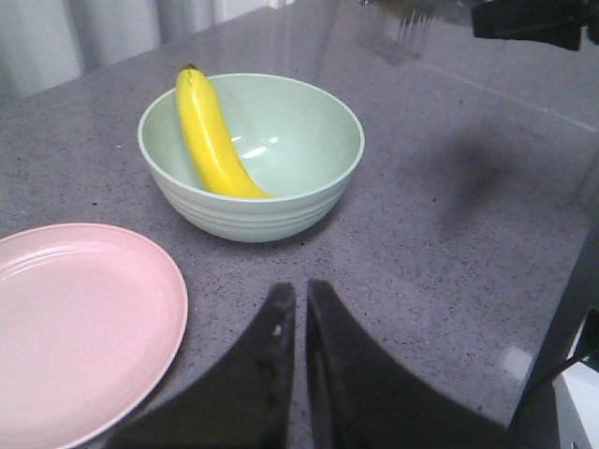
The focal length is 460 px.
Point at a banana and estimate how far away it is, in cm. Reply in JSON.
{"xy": [223, 175], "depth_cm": 41.2}
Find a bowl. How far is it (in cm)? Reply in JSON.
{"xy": [298, 139], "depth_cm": 49.3}
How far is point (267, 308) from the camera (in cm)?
9.6
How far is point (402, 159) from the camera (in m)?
0.555
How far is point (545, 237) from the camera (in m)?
0.480
